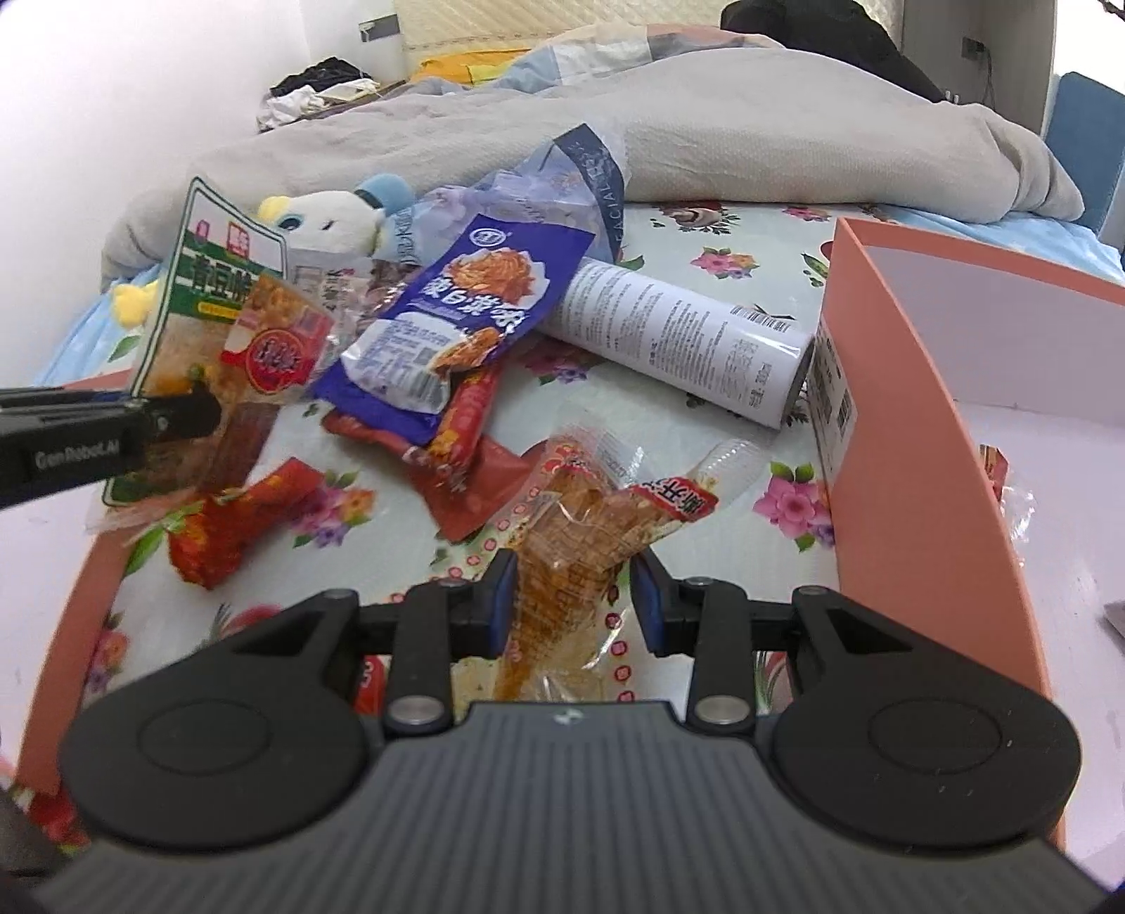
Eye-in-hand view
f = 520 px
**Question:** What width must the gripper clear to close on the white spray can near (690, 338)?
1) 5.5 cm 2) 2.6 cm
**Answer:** 1)

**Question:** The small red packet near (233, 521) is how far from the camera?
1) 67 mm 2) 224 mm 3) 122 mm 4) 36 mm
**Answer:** 2)

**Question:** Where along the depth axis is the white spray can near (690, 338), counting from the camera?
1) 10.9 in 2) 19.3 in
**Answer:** 1)

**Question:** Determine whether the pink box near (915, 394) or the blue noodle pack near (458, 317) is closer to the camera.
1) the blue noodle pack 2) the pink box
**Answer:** 2)

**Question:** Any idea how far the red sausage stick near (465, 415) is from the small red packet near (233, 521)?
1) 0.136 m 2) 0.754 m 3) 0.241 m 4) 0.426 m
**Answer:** 1)

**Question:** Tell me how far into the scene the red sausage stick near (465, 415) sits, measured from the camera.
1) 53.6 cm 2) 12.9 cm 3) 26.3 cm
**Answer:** 3)

